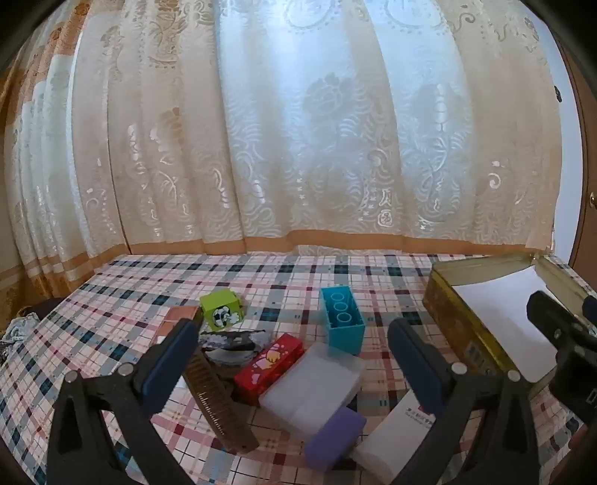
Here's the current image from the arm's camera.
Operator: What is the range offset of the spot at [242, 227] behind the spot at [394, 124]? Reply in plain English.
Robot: With the spot at [394, 124] set to zero depth, the spot at [242, 227] sits at 4.9 inches.
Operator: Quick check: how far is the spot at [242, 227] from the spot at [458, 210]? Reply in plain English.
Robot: The vector from the spot at [242, 227] to the spot at [458, 210] has a length of 15.2 inches.
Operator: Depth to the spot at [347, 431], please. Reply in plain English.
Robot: The camera depth at the spot at [347, 431] is 3.9 inches.
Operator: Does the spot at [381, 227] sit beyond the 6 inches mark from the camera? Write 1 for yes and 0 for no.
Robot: 1
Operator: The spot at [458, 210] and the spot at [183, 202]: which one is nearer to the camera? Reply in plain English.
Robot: Looking at the spot at [458, 210] and the spot at [183, 202], the camera sits closer to the spot at [458, 210].
